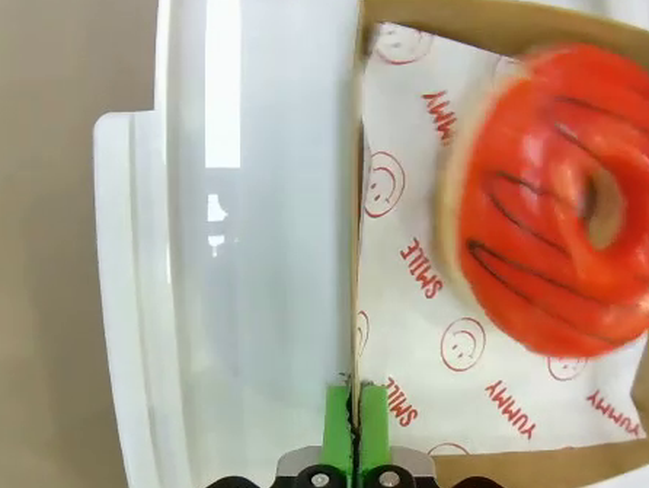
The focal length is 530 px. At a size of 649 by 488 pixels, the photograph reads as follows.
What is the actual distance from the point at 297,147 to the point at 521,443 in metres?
0.119

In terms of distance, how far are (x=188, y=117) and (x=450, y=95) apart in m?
0.073

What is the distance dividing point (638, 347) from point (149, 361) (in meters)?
0.160

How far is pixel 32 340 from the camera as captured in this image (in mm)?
154

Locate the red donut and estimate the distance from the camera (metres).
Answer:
[576, 200], 0.122 metres

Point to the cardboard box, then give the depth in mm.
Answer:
(533, 24), 130 mm

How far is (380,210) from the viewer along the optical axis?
0.150 metres

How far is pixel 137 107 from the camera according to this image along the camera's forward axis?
0.151 metres

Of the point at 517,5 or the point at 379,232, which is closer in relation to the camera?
the point at 517,5

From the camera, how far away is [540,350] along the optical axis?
0.131 metres

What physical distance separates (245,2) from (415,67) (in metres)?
0.053

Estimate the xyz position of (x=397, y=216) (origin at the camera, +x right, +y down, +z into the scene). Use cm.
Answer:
(2.1, -0.8, 14.9)

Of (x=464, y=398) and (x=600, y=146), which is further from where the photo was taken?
(x=464, y=398)

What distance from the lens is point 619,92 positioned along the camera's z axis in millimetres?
121

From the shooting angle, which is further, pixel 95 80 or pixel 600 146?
pixel 95 80

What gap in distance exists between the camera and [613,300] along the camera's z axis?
12.7cm

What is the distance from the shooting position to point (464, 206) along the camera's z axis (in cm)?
12.6

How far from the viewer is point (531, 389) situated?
15.5cm

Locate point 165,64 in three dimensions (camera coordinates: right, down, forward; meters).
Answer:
(-0.044, -0.050, 0.136)
